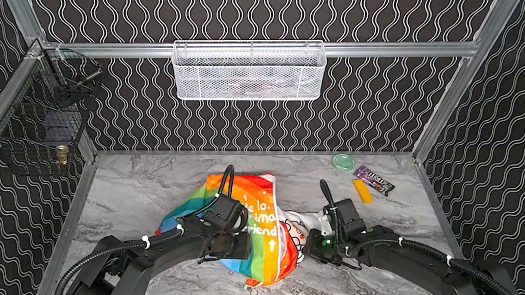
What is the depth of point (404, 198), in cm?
109.7
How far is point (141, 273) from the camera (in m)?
0.48
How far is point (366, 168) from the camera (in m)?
1.17
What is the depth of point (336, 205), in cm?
73.3
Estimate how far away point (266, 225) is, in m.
0.93
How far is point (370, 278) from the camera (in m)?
0.93
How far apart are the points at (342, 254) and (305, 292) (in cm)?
20.4
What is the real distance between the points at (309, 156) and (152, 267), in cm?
84.3
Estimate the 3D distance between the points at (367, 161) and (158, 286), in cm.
80.7
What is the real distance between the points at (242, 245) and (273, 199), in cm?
18.1
